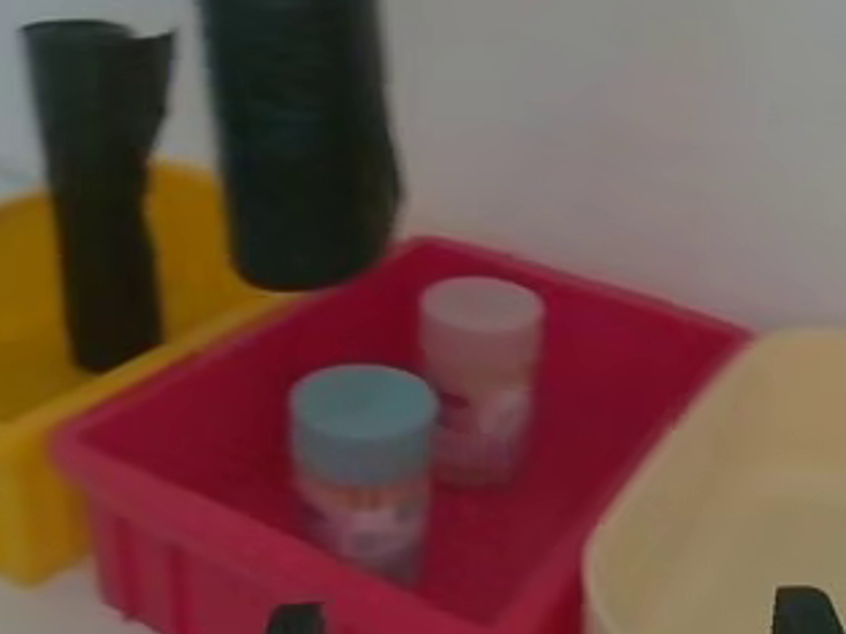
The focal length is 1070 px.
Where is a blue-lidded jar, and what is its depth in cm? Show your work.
Location: (364, 421)
Endpoints: (295, 464), (427, 477)
Size in the image = sqrt((427 - 295)^2 + (477 - 464)^2) = 133 px
Actual size ≈ 4.6 cm
Distance = focal length * actual size / size in the image = 1070 * 4.6 / 133 = 37.0 cm
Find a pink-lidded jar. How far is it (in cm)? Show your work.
Location: (478, 321)
Endpoints: (482, 277), (482, 483)
Size in the image = 483 - 277 = 206 px
Actual size ≈ 8.8 cm
Distance = focal length * actual size / size in the image = 1070 * 8.8 / 206 = 45.7 cm
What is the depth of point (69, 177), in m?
0.45
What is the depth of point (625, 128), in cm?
51.5
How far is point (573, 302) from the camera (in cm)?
50.5
